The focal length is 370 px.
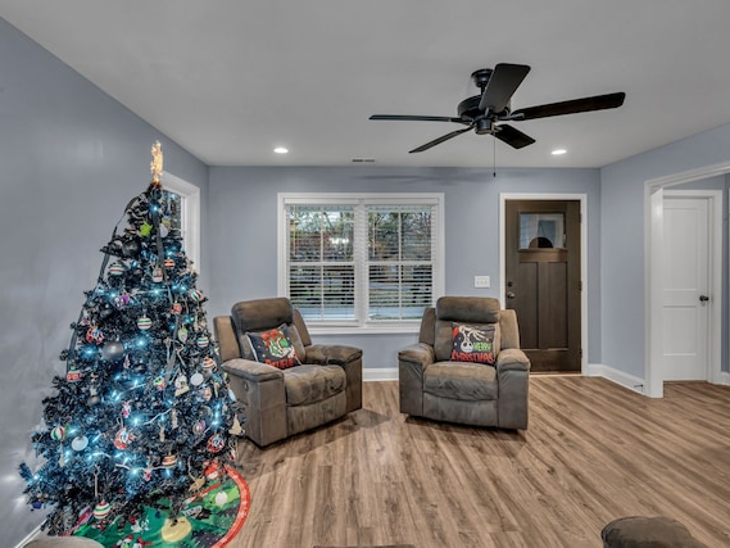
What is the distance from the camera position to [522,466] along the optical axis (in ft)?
8.88

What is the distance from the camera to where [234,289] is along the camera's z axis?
14.7 ft

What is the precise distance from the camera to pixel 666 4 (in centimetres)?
170

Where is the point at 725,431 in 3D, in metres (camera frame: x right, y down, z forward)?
(3.06, 1.34, 3.24)

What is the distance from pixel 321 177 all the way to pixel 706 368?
515 centimetres

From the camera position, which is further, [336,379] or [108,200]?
[336,379]

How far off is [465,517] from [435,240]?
312 cm

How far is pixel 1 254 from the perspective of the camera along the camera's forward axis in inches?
65.9

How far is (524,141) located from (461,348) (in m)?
1.98

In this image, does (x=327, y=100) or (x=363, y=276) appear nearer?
(x=327, y=100)

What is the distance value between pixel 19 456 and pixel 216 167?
3443 mm

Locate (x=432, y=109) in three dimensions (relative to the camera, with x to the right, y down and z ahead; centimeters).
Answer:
(51, -125, 283)

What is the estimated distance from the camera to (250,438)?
300 centimetres

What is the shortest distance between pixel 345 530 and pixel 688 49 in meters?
3.23

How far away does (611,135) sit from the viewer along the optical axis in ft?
11.5

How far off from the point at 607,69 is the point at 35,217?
3325 millimetres

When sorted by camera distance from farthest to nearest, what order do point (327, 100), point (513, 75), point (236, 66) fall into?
point (327, 100)
point (236, 66)
point (513, 75)

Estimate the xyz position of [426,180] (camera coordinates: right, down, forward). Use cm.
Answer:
(76, -116, 462)

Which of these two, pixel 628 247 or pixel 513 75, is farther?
pixel 628 247

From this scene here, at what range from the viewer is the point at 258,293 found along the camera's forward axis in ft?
14.8

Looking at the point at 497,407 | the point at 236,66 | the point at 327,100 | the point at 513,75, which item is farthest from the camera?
the point at 497,407

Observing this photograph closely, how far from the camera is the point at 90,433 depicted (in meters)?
1.70

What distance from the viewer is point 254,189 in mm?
4465
